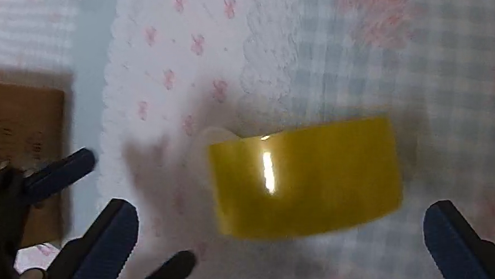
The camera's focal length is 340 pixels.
cardboard box (x, y): 25,128
can see the yellow tape roll: yes
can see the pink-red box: no
